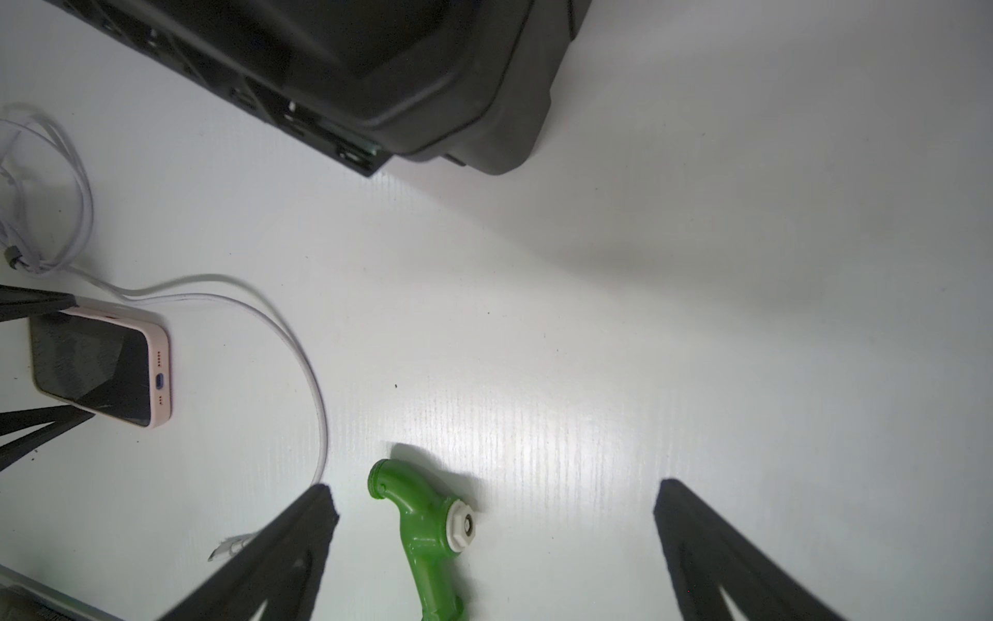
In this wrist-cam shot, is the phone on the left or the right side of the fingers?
left

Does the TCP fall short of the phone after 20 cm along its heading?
no

